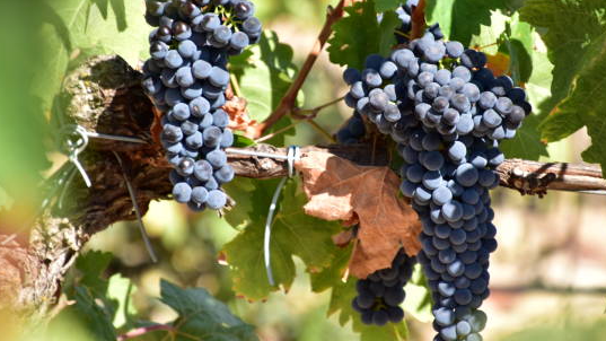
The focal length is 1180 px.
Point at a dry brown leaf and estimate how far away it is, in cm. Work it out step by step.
Pixel: (363, 204)
Opposite edges: (306, 152), (411, 254)
Size in pixels = sqrt((411 - 306)**2 + (254 - 152)**2) = 146 px
Actual size ~ 10.1 cm
Distance = focal length * actual size / size in pixels = 1180 * 10.1 / 146 = 81.6 cm
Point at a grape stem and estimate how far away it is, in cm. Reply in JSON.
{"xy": [303, 71], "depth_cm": 90.4}
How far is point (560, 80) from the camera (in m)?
0.787
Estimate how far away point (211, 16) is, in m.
0.745
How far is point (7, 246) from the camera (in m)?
0.787
